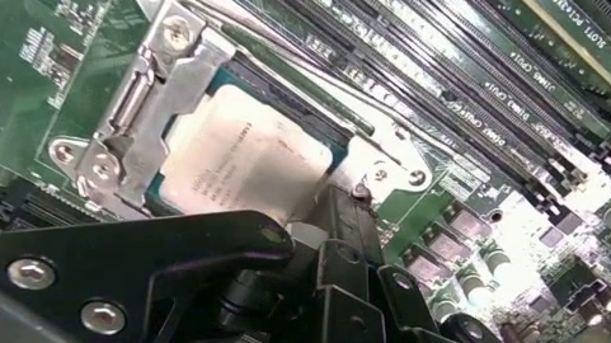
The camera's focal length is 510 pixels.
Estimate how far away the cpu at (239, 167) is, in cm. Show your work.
Actual size: about 4.5 cm
Edge pixels: (174, 128), (306, 207)
Apparent size = sqrt((306 - 174)^2 + (207 - 128)^2) = 154 px
Depth = focal length * actual size / apparent size = 510 * 4.5 / 154 = 14.9 cm
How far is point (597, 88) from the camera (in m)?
0.145
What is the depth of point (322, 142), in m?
0.148
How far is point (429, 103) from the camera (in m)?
0.148
